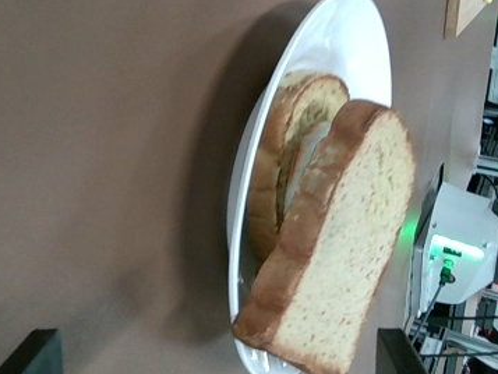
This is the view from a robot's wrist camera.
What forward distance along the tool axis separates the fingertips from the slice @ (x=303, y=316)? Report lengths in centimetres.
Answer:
8.2
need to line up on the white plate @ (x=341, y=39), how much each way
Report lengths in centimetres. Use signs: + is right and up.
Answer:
[6.0, 10.5]
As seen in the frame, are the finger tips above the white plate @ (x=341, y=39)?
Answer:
no
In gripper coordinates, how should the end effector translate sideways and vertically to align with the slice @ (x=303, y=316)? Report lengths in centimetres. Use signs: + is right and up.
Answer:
[3.3, -2.7]
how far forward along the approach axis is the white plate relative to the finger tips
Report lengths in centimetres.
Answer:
16.0
